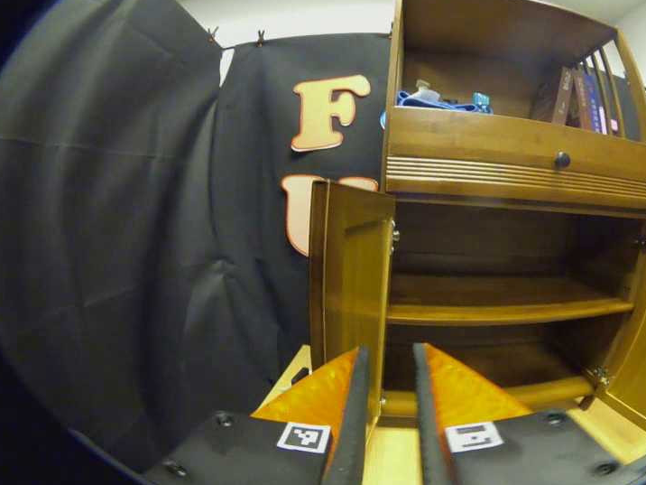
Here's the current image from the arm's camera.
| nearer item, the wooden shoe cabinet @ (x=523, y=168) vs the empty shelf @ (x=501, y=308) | the wooden shoe cabinet |
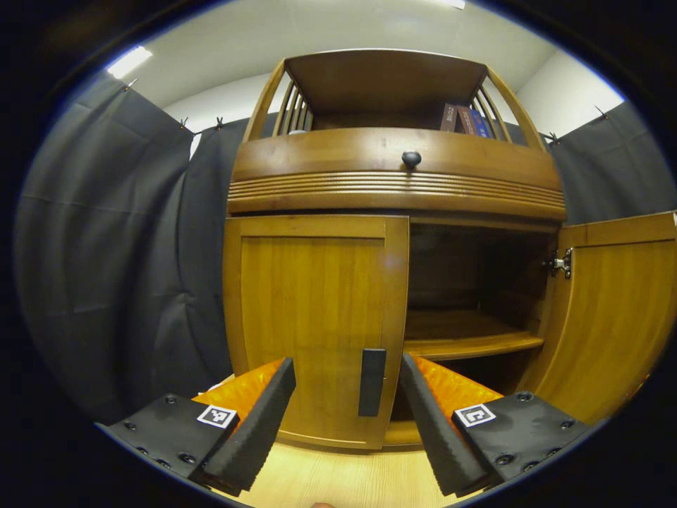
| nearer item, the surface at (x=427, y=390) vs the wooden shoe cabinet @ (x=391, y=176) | the surface at (x=427, y=390) |
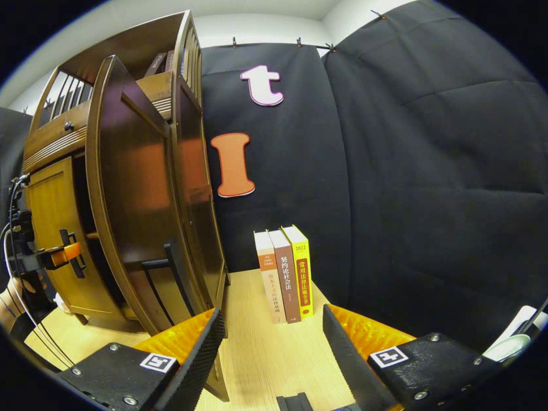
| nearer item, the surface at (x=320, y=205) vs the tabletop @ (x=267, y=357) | the tabletop @ (x=267, y=357) |
